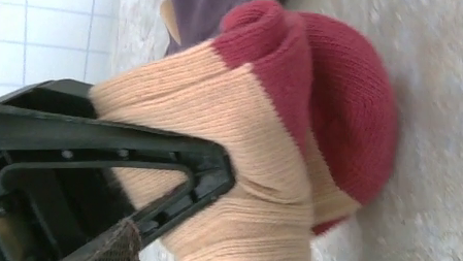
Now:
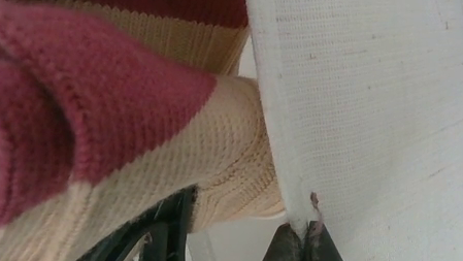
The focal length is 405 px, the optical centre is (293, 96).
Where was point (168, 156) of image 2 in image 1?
moved
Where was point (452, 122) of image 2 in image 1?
out of view
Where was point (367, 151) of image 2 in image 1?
out of view
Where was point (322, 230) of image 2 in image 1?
on the gripper
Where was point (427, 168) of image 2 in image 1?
out of view
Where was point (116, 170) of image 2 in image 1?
on the gripper
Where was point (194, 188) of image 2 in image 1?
on the gripper
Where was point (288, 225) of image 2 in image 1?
on the gripper
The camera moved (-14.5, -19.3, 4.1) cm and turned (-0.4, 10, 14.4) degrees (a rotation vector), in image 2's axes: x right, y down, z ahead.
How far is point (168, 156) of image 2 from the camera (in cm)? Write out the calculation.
In image 1: it moved, so can't triangulate
Estimated depth ≈ 6.6 cm
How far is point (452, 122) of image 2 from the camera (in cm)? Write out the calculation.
In image 1: out of view, so can't triangulate
Estimated depth ≈ 15.3 cm
